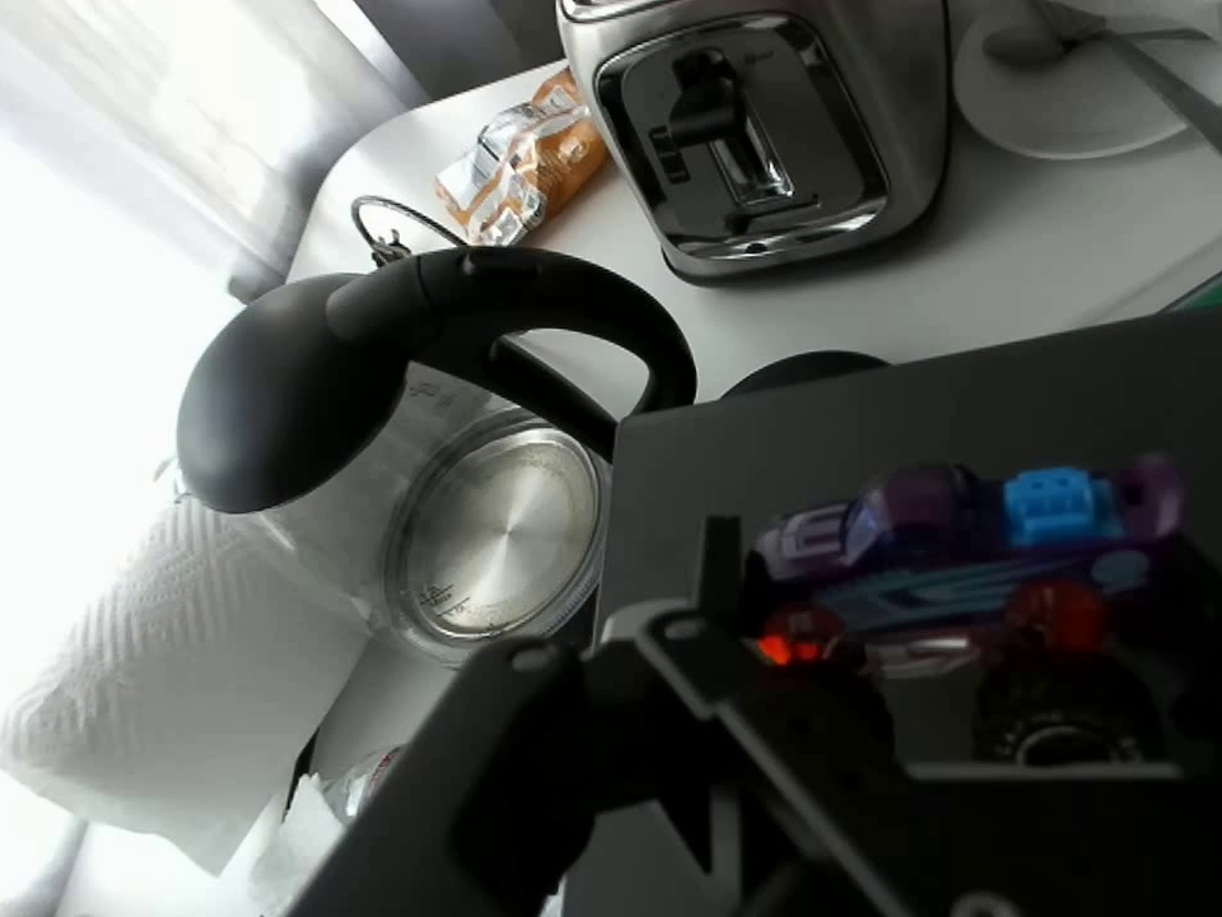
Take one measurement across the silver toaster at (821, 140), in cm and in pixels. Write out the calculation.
True span ≈ 18.4 cm
Edge pixels: (607, 140), (946, 140)
Apparent span = 946 - 607 = 339 px
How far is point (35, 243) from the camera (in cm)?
61.8
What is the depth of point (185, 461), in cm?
37.0
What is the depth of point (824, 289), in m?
0.53
